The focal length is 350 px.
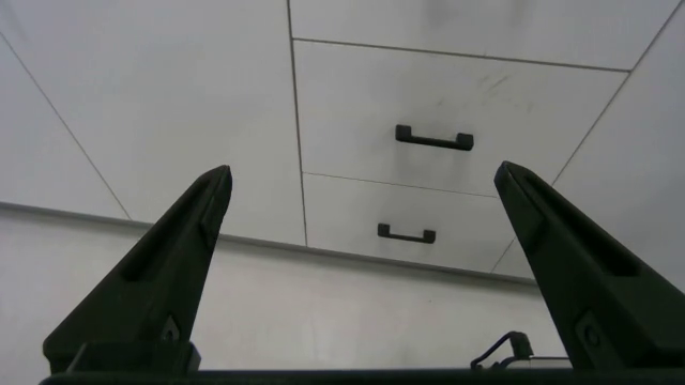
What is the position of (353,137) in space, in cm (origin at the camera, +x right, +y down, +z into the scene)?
(1.5, -8.5, 47.5)

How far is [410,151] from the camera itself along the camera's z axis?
1.574 ft

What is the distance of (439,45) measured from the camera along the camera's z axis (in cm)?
37.0

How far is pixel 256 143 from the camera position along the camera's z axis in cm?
50.7

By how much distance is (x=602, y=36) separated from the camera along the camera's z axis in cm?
34.0

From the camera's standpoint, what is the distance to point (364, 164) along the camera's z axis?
0.508 metres

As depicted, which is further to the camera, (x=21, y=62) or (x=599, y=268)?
(x=21, y=62)

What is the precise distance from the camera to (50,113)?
0.524 metres

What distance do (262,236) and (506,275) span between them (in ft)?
1.550

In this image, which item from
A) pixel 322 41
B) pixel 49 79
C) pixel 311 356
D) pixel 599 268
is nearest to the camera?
pixel 599 268

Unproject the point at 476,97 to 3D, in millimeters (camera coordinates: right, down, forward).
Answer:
(155, -119, 408)

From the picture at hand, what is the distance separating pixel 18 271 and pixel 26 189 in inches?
7.42

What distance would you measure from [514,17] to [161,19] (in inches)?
14.61

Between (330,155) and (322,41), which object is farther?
(330,155)

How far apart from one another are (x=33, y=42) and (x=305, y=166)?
0.369 meters

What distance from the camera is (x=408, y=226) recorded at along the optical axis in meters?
0.602

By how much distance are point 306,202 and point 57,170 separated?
1.485ft

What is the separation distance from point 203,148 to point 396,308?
479 mm

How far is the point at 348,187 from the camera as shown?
0.549 m

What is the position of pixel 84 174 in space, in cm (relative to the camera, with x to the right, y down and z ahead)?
(-45.6, -4.7, 62.3)

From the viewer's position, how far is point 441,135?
0.453m

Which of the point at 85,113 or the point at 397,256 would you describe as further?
the point at 397,256

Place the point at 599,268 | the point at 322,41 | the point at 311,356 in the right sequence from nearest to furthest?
the point at 599,268, the point at 322,41, the point at 311,356
